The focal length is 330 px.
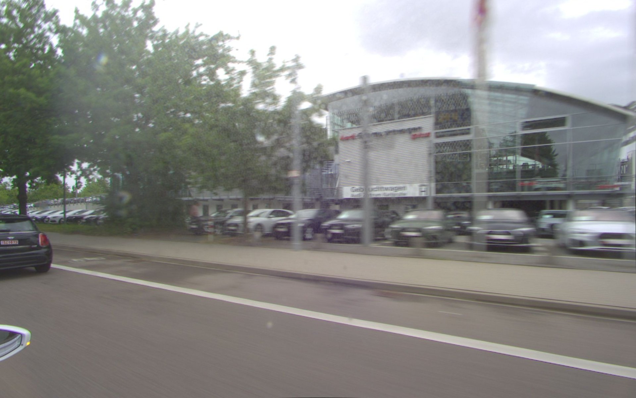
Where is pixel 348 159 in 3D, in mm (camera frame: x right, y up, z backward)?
(2857, 4195, -30770)

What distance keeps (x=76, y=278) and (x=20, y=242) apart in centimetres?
130

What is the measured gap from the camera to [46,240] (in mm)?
7537

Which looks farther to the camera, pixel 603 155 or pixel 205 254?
pixel 603 155

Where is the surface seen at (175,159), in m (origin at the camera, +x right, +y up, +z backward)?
(-5.50, 1.70, -12.51)

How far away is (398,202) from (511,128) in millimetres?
17166

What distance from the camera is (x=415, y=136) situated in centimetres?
2751

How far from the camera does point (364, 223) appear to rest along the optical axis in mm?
11833

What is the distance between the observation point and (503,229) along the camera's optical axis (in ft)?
32.5

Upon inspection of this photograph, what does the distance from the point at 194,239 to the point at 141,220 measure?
18.7 ft

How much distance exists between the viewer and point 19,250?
654 centimetres

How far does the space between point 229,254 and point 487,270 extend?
6.93 metres

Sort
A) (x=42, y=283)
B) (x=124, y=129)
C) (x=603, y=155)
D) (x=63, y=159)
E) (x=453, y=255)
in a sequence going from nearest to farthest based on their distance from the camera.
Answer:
(x=42, y=283) < (x=453, y=255) < (x=124, y=129) < (x=63, y=159) < (x=603, y=155)

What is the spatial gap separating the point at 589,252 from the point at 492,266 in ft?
15.3

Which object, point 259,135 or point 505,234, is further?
point 259,135

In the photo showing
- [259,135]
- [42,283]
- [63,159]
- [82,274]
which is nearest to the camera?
[42,283]

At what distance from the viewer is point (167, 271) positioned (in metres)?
8.21

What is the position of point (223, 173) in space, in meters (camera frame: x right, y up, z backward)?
(-3.64, 1.15, -12.46)

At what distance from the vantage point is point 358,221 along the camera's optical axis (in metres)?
13.2

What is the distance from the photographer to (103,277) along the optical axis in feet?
24.5

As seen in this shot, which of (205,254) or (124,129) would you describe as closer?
(205,254)

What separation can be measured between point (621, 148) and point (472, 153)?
8.68 meters

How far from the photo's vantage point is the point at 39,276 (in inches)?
295
